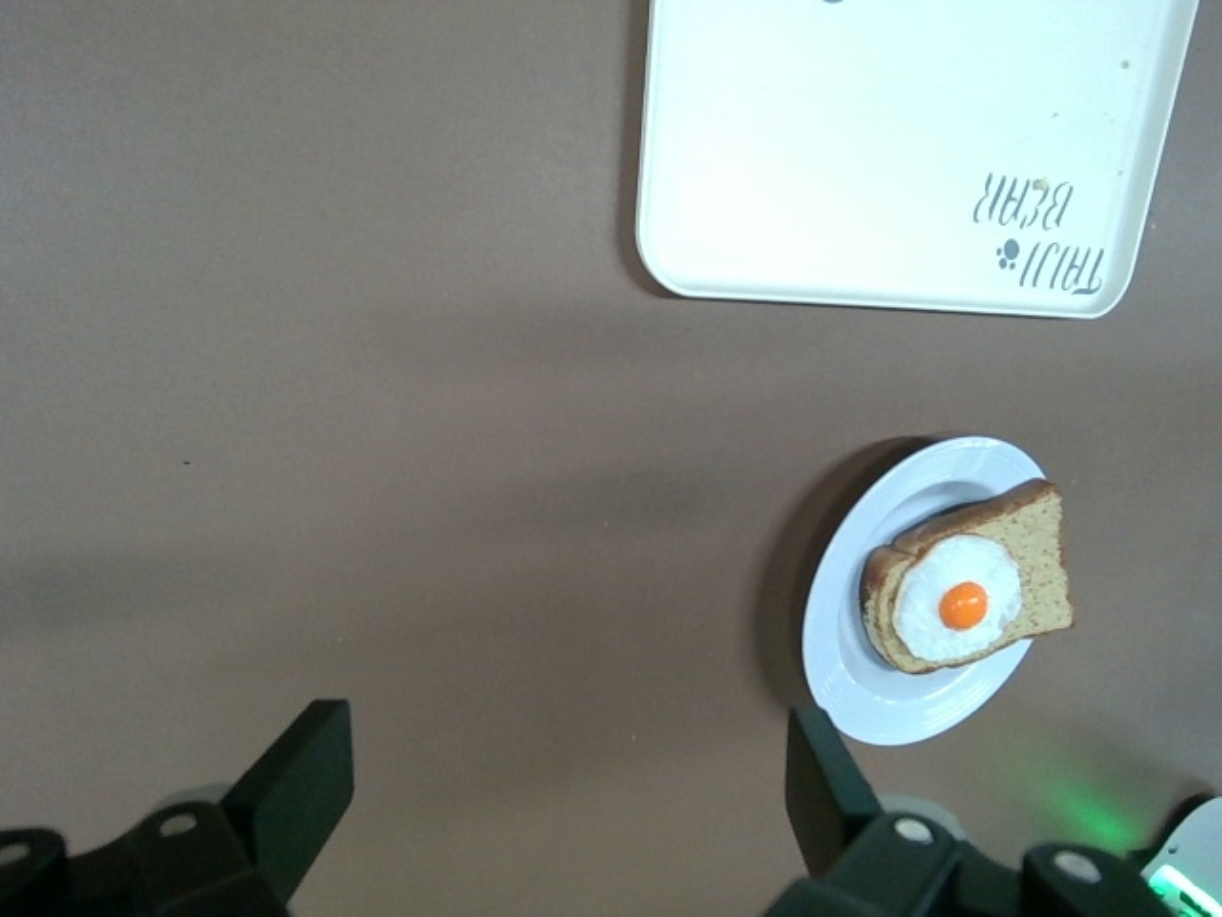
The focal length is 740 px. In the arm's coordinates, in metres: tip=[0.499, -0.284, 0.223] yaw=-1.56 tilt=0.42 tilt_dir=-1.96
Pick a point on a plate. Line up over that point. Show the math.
Plate: at (881, 705)
Spot straight below the gripper: (420, 488)
Offset right in the image: about 0.288 m
Offset up in the image: about -0.183 m
Image right, in the arm's axes = (cos(yaw), sin(yaw)) = (cos(-1.56), sin(-1.56)) = (0.011, -1.000)
Image up, in the arm's axes = (-sin(yaw), cos(yaw)) = (1.000, 0.011)
Move = offset right * image right + offset up * image up = 0.288 * (0.011, -1.000) + (-0.183) * (1.000, 0.011) = (-0.180, -0.290) m
Goal = tip + move = (0.499, -0.284) + (-0.180, -0.290) = (0.319, -0.574) m
Distance to move = sqrt((-0.180)^2 + (-0.290)^2) = 0.341 m
Lined up before moving (within 0.02 m)? 0.341 >= 0.02, so no
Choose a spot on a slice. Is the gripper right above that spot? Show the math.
Slice: at (1020, 520)
Spot straight below the gripper: (420, 488)
Offset right in the image: about 0.371 m
Offset up in the image: about -0.056 m
Image right, in the arm's axes = (cos(yaw), sin(yaw)) = (cos(-1.56), sin(-1.56)) = (0.011, -1.000)
Image up, in the arm's axes = (-sin(yaw), cos(yaw)) = (1.000, 0.011)
Move = offset right * image right + offset up * image up = 0.371 * (0.011, -1.000) + (-0.056) * (1.000, 0.011) = (-0.052, -0.372) m
Goal = tip + move = (0.499, -0.284) + (-0.052, -0.372) = (0.447, -0.656) m
Distance to move = sqrt((-0.052)^2 + (-0.372)^2) = 0.376 m
Lined up (within 0.02 m)? 0.376 >= 0.02, so no
